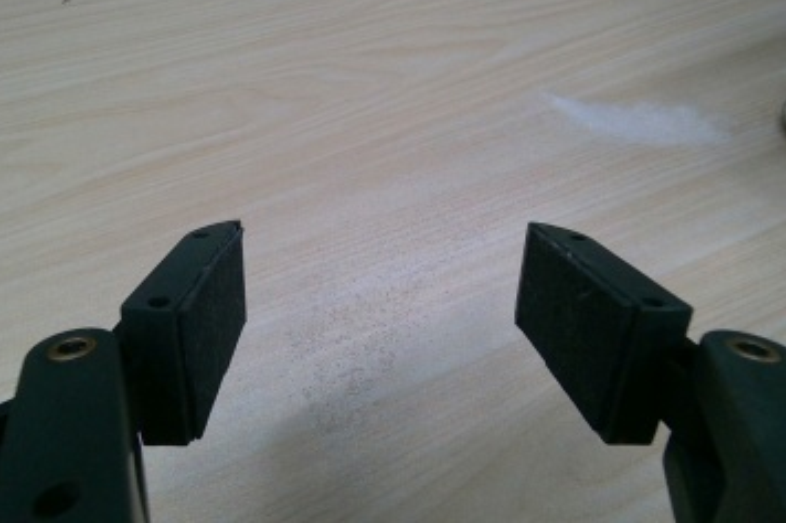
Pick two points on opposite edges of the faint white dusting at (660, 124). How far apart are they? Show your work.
Physical size ≈ 5.9 cm
Edge pixels: (571, 117), (725, 130)
Size in pixels = √((725 − 571)² + (130 − 117)²) = 155 px
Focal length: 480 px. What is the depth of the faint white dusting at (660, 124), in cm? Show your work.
Depth = focal length × physical size / size in pixels = 480 × 5.9 / 155 = 18.3 cm
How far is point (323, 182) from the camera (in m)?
0.175
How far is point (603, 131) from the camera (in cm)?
18.8
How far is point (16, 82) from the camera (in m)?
0.218
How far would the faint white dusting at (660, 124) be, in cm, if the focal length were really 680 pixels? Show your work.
Depth = focal length × physical size / size in pixels = 680 × 5.9 / 155 = 25.9 cm
